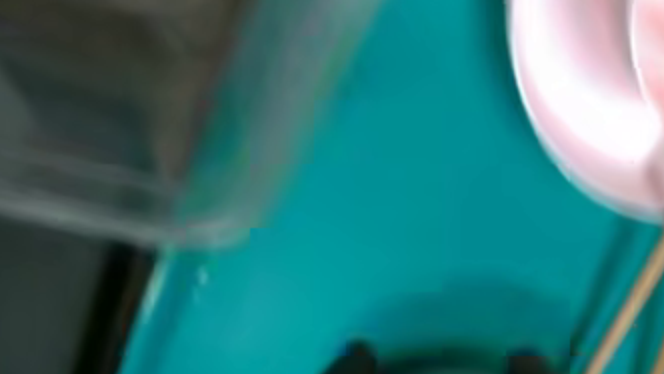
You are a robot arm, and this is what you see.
**Question:** Need depth of the point at (417, 245) from the camera.
**Answer:** 267 millimetres

**Question:** From the camera, how far is the point at (463, 225)?
**Answer:** 265 millimetres

**Question:** Could you work out the distance between the point at (187, 209) and the point at (503, 345)?
**Answer:** 206 millimetres

**Question:** Depth reading at the point at (561, 341)?
**Answer:** 302 millimetres

**Question:** How far apart are the point at (311, 37) and the point at (181, 317) in real space, point to point?
**Answer:** 174 millimetres

